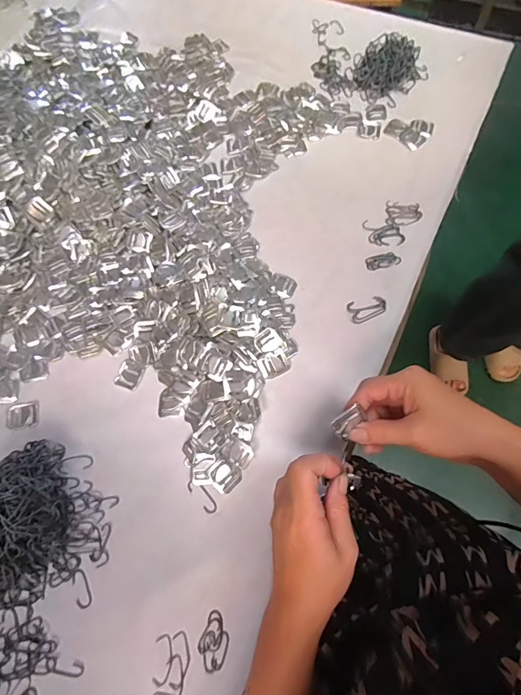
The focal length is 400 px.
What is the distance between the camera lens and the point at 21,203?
22.55 inches

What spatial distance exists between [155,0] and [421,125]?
591mm

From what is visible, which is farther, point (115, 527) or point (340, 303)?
point (340, 303)

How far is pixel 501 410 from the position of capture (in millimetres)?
1275

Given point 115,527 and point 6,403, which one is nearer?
point 115,527

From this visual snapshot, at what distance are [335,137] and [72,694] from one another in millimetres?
756

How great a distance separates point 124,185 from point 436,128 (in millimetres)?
470

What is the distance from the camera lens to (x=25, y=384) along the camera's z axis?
0.51 meters

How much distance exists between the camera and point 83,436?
1.565ft

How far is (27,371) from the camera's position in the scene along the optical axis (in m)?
0.52

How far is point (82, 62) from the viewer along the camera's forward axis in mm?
678

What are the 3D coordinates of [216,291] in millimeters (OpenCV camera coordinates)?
(-54, -68, 506)

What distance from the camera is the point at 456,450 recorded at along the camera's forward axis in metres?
0.29

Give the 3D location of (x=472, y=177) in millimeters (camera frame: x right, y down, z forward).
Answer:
(831, -664, 1582)

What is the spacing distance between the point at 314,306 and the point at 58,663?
466mm

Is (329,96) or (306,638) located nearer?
(306,638)

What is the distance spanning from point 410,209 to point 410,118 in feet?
0.58

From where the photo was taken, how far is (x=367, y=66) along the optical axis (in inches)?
25.19

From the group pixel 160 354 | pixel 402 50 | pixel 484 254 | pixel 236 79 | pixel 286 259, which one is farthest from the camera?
pixel 484 254

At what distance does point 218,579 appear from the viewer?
0.40 meters

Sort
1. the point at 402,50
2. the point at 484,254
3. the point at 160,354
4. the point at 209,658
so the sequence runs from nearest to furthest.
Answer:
the point at 209,658 → the point at 160,354 → the point at 402,50 → the point at 484,254

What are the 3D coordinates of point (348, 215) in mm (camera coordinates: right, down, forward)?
(125, -186, 578)

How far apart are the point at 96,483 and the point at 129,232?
1.072ft
